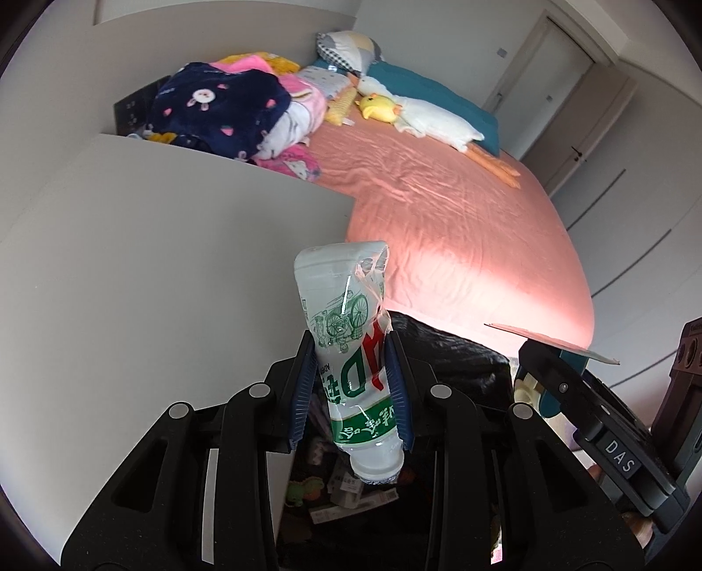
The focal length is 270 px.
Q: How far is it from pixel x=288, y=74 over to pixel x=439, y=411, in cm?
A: Around 87.5 centimeters.
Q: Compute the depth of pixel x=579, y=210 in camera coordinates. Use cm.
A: 174.5 centimeters.
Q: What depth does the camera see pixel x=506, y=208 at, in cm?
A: 115.5 centimeters, roughly.
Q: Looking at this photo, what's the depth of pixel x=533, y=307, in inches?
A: About 35.5 inches.
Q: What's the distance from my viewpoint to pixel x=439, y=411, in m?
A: 0.069 meters or so.
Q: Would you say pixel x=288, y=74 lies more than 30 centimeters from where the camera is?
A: yes
